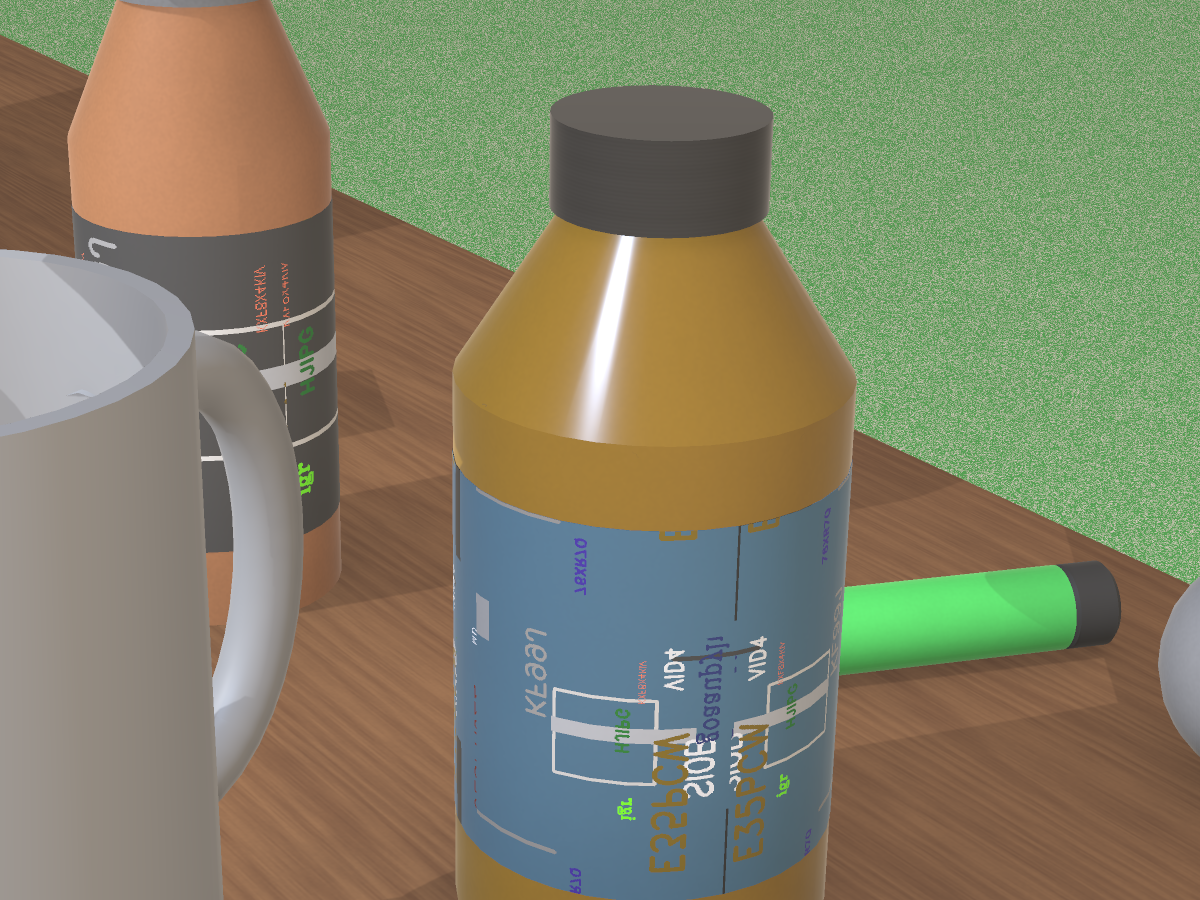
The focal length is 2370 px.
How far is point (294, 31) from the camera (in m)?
4.38
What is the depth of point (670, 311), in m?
0.31
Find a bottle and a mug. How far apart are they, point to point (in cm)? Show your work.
Bottle: pixel (649, 528), depth ≈ 31.0 cm
Mug: pixel (129, 584), depth ≈ 26.0 cm
Difference across the image ≈ 5.8 cm
Depth difference = 31.0 - 26.0 = 5.0 cm
Straight-line distance = sqrt(difference across the image^2 + depth difference^2) = sqrt(5.8^2 + 5.0^2) = 7.7 cm
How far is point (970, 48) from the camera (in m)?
4.35
